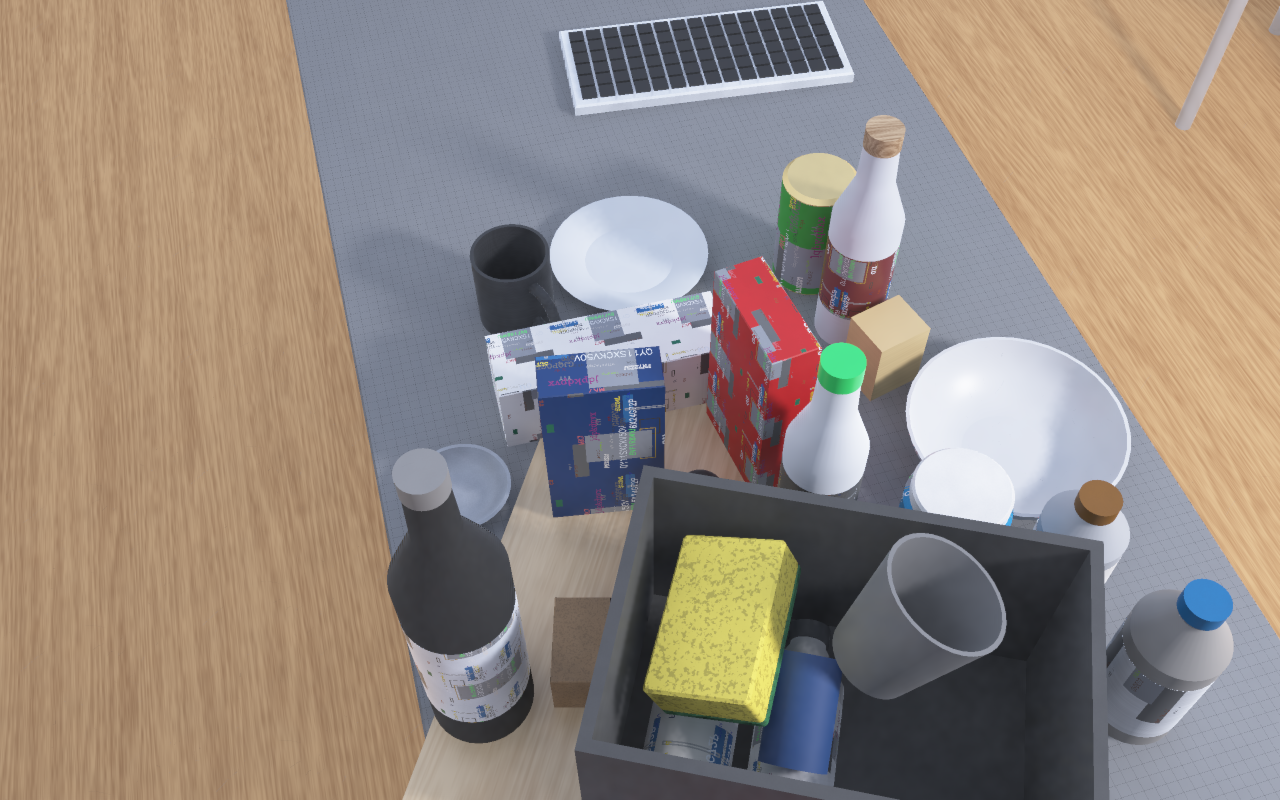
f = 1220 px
Does the camera see the cup at 934,603 from a shorter distance than the keyboard at 702,57?
A. No B. Yes
B. Yes
I'm trying to figure out how much farther back the spot at pixel 901,309 is than the box at 600,426. Any idea?
A. 91 mm B. 138 mm
B. 138 mm
Which of the spot at pixel 326,317 and the cylinder at 802,714 is at the greater distance from the camera?
A. the cylinder at 802,714 B. the spot at pixel 326,317
B. the spot at pixel 326,317
the spot at pixel 171,310 or the spot at pixel 690,793 nearer to camera
A. the spot at pixel 690,793 B. the spot at pixel 171,310
A. the spot at pixel 690,793
What's the distance to the spot at pixel 965,670 from the camera position?
A. 496 mm B. 908 mm
B. 908 mm
How far does the camera sit from the spot at pixel 909,609?
A. 548 mm B. 802 mm
B. 802 mm
Please report the distance between the lens and the spot at pixel 931,232.
A. 2539 mm B. 1183 mm
B. 1183 mm
